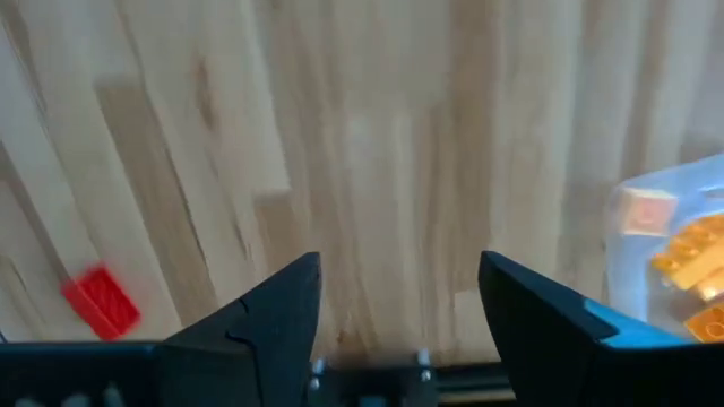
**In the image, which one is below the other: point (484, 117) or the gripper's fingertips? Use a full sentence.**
The gripper's fingertips appear below point (484, 117) in the image.

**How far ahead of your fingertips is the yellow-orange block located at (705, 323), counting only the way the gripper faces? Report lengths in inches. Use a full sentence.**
Moving straight along its axis, the tool tip reaches the level of the yellow-orange block located at (705, 323) after 6.6 in.

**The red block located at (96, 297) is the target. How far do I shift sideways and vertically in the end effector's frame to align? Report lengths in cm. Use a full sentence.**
To line the gripper up with the red block located at (96, 297) in its own frame, it should move 25.9 cm to the left and 14.0 cm down.

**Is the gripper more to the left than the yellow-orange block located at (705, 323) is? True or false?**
true

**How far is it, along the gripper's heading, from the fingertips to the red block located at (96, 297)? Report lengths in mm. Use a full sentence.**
Depth-wise, along the approach, the red block located at (96, 297) lies in front of the fingers by 183 mm.

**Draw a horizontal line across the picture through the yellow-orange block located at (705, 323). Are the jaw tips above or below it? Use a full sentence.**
In the picture, the jaw tips are above the yellow-orange block located at (705, 323).

